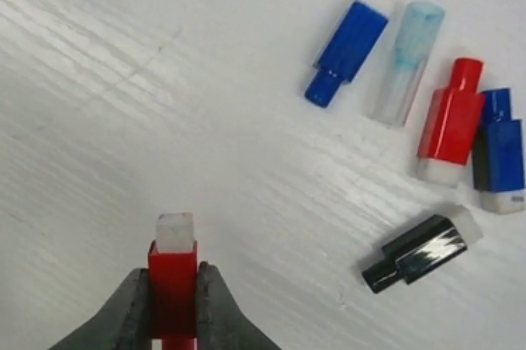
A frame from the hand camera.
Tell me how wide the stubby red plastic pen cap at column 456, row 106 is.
About 1.5 cm.
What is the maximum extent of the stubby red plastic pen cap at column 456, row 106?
It comes to about 4.1 cm.
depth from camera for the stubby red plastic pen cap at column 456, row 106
Close to 17.6 cm.
